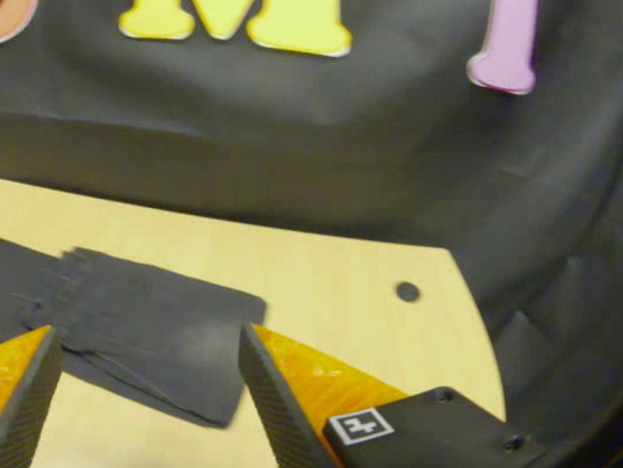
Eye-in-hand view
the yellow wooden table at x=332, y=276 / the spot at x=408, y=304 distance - 172 mm.
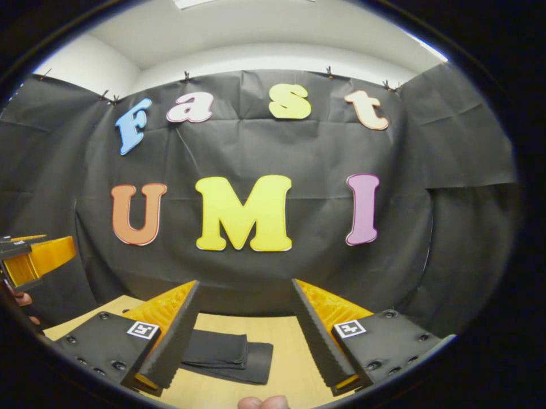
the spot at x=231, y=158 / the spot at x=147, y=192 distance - 362 mm.
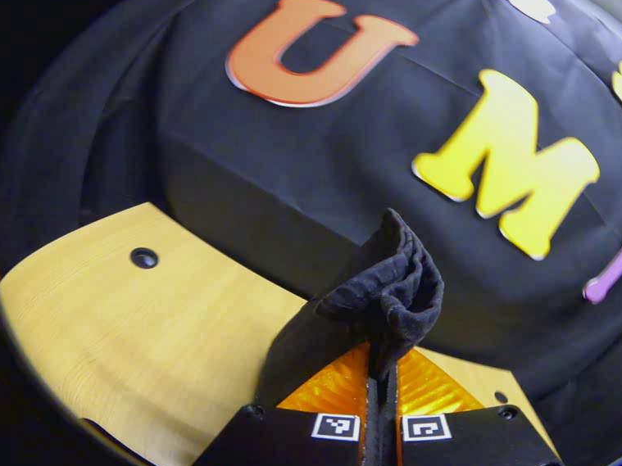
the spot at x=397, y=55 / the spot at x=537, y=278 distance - 628 mm.
